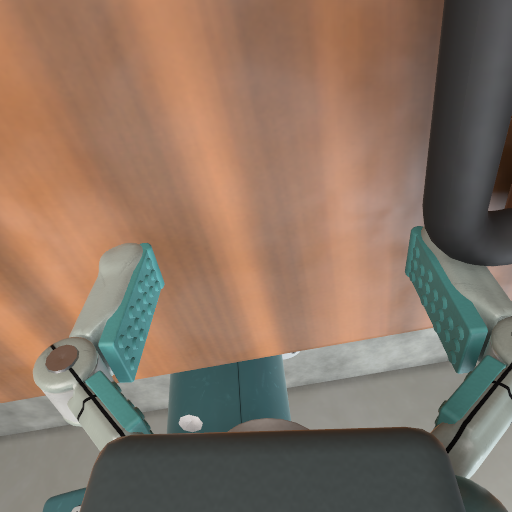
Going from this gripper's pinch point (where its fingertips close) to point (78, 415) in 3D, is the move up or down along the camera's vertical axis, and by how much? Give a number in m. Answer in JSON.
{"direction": "down", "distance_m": 0.031}

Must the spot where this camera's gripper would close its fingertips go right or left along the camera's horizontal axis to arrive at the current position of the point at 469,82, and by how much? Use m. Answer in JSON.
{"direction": "right", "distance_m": 0.024}

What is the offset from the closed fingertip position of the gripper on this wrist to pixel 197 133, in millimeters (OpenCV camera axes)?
(-24, -35, 7)

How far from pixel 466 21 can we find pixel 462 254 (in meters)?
0.046

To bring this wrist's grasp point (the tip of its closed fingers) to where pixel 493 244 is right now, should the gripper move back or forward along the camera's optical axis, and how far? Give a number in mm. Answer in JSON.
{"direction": "back", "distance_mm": 31}

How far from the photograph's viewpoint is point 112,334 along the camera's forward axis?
0.313 ft

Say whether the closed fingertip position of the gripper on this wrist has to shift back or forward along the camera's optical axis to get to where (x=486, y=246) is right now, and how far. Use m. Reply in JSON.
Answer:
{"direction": "back", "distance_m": 0.031}

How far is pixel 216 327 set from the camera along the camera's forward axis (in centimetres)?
19.6

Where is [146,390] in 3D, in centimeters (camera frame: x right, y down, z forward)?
(-45.7, 56.2, 184.5)

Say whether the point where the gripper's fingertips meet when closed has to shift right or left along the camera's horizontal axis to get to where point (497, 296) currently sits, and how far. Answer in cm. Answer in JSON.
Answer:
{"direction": "right", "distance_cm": 4.2}

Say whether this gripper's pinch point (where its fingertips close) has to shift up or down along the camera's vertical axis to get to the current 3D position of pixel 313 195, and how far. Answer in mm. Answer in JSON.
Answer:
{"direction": "up", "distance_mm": 19}

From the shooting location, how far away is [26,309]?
177 millimetres

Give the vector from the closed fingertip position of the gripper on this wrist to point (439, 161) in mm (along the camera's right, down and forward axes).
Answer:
(24, -16, -43)

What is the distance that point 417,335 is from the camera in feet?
5.613

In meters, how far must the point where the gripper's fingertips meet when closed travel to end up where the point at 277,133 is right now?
0.036

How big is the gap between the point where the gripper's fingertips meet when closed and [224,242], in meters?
0.044

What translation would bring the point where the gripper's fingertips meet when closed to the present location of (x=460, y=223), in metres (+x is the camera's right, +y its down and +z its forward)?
(0.031, -0.005, -0.037)

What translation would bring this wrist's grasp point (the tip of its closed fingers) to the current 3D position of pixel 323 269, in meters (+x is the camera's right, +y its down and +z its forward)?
(0.019, 0.006, 0.054)
